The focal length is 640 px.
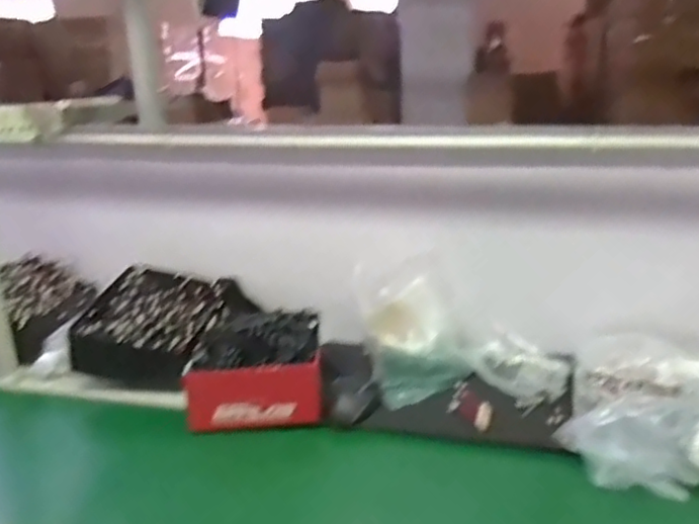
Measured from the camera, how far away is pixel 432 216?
4.089 feet

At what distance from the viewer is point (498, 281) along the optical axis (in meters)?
1.326

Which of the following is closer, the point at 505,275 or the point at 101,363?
the point at 101,363

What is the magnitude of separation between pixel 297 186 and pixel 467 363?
1.593 feet

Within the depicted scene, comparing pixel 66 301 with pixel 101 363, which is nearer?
pixel 101 363

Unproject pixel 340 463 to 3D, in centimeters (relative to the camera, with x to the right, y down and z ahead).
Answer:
(-1.3, 29.3, 92.3)

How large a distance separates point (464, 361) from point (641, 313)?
479 mm

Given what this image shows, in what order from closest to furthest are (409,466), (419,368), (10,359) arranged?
(409,466) → (419,368) → (10,359)

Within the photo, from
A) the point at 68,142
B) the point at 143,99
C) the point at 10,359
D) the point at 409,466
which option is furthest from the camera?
the point at 143,99

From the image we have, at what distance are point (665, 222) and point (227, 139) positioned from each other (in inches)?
32.98

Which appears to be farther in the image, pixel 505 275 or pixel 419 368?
pixel 505 275

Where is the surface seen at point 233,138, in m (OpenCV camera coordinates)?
(-0.227, -0.243, 1.266)

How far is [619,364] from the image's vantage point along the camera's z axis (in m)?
0.961

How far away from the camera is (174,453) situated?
36.97 inches

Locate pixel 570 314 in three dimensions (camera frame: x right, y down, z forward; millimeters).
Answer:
(472, 111, 1344)

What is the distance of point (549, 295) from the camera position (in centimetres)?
133.1

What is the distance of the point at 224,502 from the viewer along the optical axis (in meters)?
0.924

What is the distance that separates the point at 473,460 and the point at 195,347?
0.446 meters

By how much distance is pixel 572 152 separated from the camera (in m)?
1.050

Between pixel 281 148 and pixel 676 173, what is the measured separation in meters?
0.691

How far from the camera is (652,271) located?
3.999 ft

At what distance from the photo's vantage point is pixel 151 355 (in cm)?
104.5

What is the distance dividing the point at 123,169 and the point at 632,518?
1119 mm
